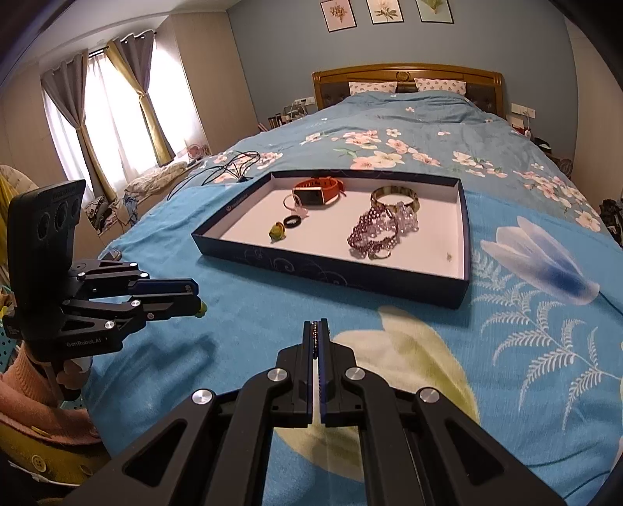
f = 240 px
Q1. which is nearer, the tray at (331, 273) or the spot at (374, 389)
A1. spot at (374, 389)

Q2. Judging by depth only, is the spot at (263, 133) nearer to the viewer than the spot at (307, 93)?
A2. yes

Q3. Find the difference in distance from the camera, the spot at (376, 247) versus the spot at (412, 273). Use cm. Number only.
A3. 6.9

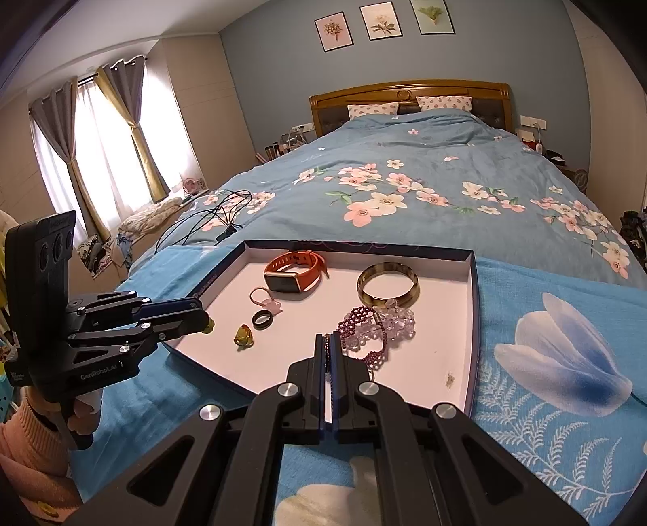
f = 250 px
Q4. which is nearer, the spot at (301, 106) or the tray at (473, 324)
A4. tray at (473, 324)

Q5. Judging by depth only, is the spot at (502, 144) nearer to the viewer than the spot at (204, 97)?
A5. yes

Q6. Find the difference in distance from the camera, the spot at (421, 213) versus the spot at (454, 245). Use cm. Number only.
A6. 9.1

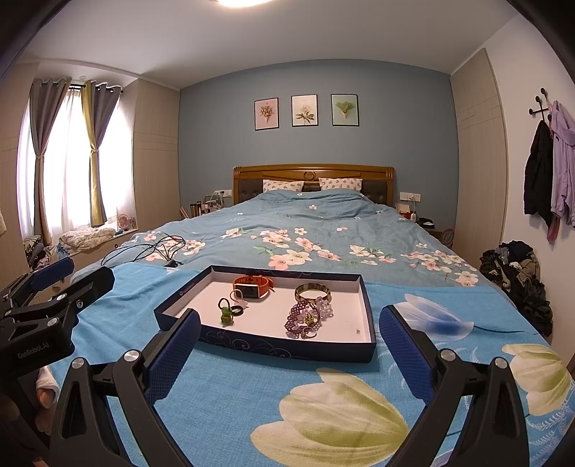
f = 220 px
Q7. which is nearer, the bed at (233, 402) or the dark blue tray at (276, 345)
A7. bed

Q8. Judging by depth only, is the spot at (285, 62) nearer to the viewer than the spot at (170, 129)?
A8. yes

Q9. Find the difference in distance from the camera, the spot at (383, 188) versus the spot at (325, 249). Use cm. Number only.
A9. 119.6

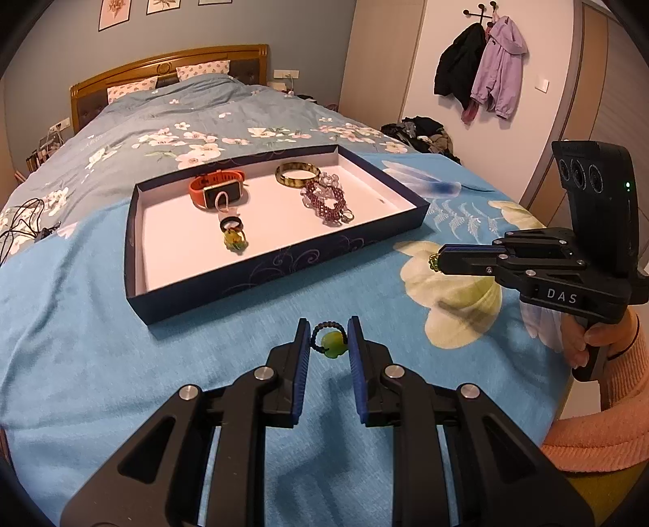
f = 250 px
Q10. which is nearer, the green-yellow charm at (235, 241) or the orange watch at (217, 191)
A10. green-yellow charm

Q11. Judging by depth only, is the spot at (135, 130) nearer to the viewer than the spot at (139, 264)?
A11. no

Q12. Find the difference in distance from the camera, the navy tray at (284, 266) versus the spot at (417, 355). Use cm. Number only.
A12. 2.8

